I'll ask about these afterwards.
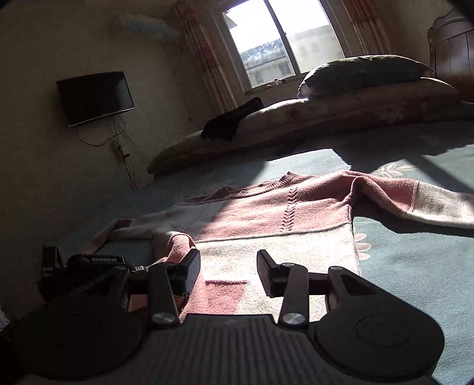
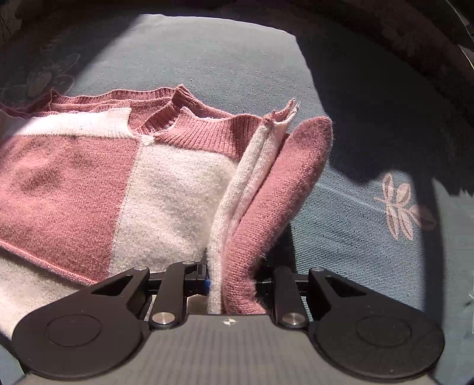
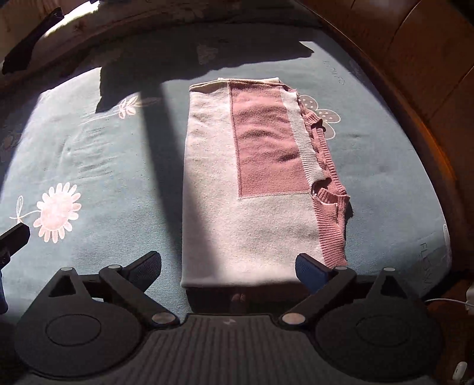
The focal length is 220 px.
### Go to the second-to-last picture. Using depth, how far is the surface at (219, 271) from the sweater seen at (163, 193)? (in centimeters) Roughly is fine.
In the real scene, the surface at (219, 271) and the sweater seen at (163, 193) are separated by 7 centimeters, point to point.

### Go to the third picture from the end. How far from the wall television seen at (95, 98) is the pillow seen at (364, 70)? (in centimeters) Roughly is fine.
The distance separating the pillow seen at (364, 70) and the wall television seen at (95, 98) is roughly 188 centimeters.

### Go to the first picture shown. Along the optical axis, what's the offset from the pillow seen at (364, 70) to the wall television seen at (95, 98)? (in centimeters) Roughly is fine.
With the pillow seen at (364, 70) set to zero depth, the wall television seen at (95, 98) sits at 72 centimeters.

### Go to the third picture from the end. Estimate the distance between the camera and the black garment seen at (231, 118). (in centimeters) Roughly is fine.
By my estimate, the black garment seen at (231, 118) is 108 centimeters from the camera.

